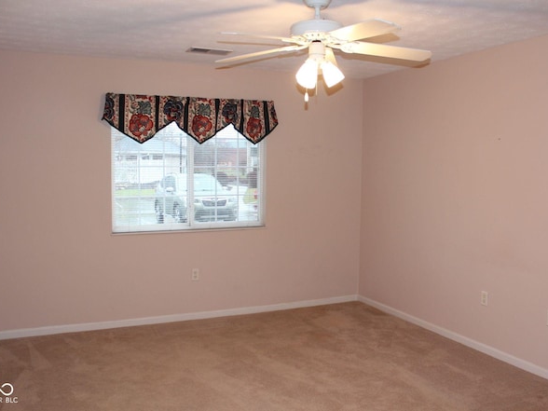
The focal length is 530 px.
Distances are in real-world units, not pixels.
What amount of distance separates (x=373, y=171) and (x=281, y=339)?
6.64 ft

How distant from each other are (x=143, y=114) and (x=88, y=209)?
3.13ft

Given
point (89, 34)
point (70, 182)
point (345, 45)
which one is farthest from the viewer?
point (70, 182)

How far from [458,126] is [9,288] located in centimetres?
396

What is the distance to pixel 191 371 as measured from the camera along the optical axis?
12.4ft

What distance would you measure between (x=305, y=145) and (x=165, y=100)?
147 cm

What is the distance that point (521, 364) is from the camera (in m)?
3.92

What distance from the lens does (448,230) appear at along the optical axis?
4.55 metres

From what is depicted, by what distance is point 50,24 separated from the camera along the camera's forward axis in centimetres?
341

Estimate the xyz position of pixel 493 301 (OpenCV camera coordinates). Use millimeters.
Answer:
(1715, 750, 4145)

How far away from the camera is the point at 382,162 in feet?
17.5

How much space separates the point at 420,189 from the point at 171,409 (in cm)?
290

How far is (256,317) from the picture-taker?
511 cm

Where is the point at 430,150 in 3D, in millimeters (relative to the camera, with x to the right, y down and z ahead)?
(1390, -490, 4717)

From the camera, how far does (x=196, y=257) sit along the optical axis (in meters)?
5.00

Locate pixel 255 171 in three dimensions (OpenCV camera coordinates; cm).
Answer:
(-18, -33, 526)

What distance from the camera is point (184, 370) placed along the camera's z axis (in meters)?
3.81

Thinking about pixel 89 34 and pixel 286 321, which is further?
pixel 286 321

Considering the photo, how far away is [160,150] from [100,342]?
1754 millimetres

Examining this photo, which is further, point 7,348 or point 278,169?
point 278,169

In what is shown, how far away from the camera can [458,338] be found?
176 inches

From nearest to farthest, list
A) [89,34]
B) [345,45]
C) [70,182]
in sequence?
1. [345,45]
2. [89,34]
3. [70,182]

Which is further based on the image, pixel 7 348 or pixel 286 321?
pixel 286 321
